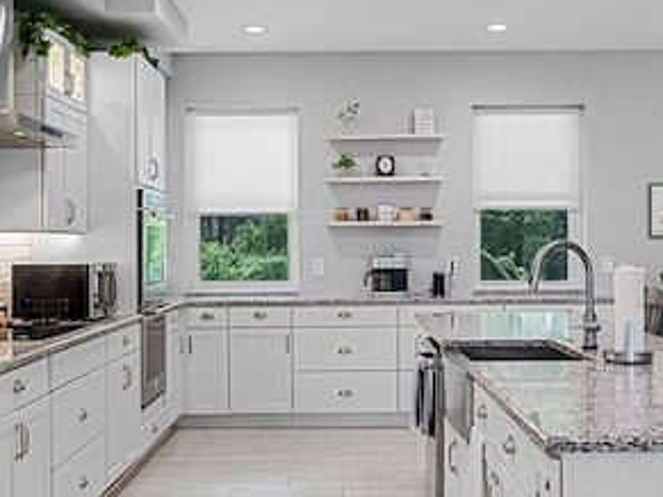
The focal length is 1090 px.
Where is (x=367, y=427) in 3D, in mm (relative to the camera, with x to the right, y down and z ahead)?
(251, 1232, 7607)

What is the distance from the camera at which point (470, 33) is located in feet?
23.8

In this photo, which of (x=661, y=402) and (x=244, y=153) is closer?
(x=661, y=402)

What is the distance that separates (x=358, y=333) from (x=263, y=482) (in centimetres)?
181

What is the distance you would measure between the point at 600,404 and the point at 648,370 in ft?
2.57

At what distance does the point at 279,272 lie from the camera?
8.10 meters

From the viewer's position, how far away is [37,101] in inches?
194

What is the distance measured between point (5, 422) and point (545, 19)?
14.7 feet

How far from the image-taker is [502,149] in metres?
8.10

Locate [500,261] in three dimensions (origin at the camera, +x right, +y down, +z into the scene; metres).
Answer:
(1.25, 0.09, 8.10)

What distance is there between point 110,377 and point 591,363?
2.59 m

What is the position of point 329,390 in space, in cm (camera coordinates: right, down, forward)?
(-2, 97, 753)

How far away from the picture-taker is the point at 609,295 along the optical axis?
7.74m

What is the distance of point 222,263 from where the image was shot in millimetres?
8101

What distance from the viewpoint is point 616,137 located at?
798cm

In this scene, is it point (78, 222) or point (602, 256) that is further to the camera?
point (602, 256)

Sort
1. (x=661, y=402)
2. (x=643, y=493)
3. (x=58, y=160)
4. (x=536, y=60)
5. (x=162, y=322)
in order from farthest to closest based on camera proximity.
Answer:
1. (x=536, y=60)
2. (x=162, y=322)
3. (x=58, y=160)
4. (x=661, y=402)
5. (x=643, y=493)

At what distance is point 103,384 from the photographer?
513 centimetres

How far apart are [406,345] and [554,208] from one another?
162cm

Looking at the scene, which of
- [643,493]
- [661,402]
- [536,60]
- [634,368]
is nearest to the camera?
[643,493]

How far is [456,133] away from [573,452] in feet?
19.4

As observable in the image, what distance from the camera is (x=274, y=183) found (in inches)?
319
